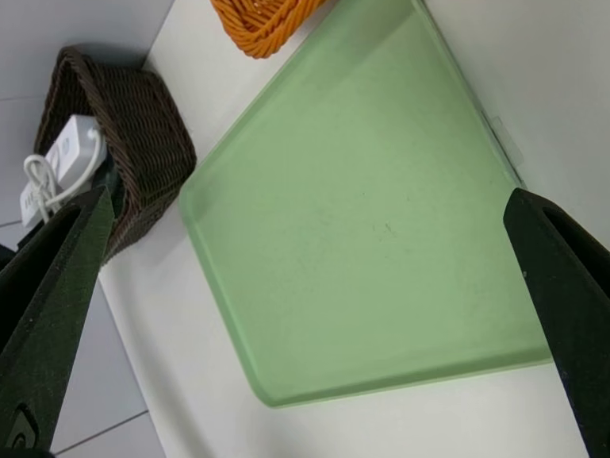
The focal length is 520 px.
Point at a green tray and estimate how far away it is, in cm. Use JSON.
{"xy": [347, 191], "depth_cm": 40.4}
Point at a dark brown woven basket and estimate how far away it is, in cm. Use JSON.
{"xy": [118, 94], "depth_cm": 53.5}
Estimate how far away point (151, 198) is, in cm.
53.3
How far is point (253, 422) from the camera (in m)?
0.614
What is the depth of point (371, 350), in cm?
42.3
